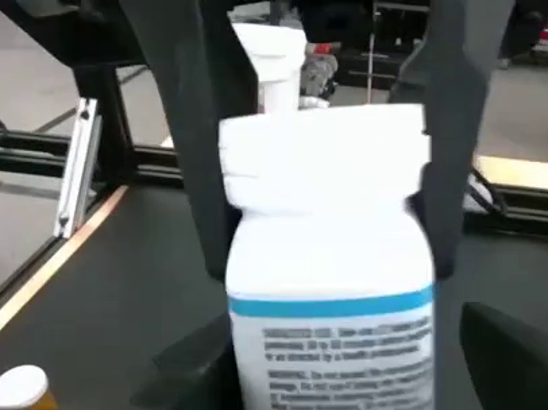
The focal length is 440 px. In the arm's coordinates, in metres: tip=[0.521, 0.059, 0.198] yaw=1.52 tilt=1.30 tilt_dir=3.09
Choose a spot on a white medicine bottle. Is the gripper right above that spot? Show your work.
White medicine bottle: pixel (334, 310)
Going straight down, the gripper lands at: (357, 318)
Gap right in the picture ~ -0.008 m
Gap up in the picture ~ -0.024 m
Picture right, in the arm's axes = (cos(yaw), sin(yaw)) = (cos(1.52), sin(1.52)) = (0.051, 0.999)
Picture up, in the arm's axes = (-sin(yaw), cos(yaw)) = (-0.999, 0.051)
Move = gap right * picture right + gap up * picture up = -0.008 * (0.051, 0.999) + (-0.024) * (-0.999, 0.051) = (0.024, -0.009) m
Goal = tip + move = (0.521, 0.059) + (0.024, -0.009) = (0.545, 0.050) m
Length of the move = sqrt(0.024**2 + (-0.009)**2) = 0.026 m
Lined up (within 0.02 m)? 0.026 >= 0.02, so no
